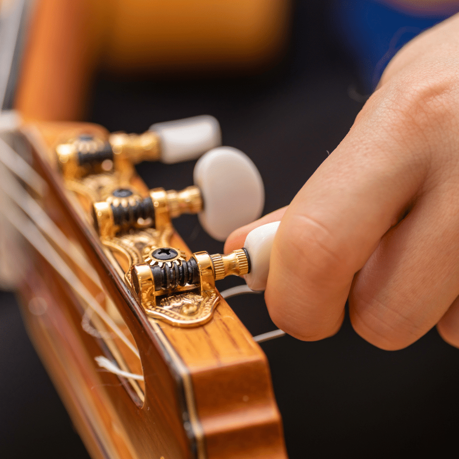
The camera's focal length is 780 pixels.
Distance of the gold metal hardware near (145, 227) from the lens, in mm? Roughly is fine.
177
Compare the depth of the tuning machine near (207, 199) and the tuner shaft near (185, 272). Which is farther?
tuning machine
What's the distance from my viewpoint to the spot at (350, 348), in mm? Roughly is fine.
204
When you look at this picture and think about how far things are from the camera, which would you say is nearer, the spot at (159, 233) or the spot at (396, 247)?
spot at (396, 247)
Estimate the distance that separates the tuning machine near (207, 199) and the tuner shaft near (185, 272). Use mm. Roughly is fine.
39
How far away from the viewer does the spot at (452, 103) sit, in mm? Roughly is fine.
137
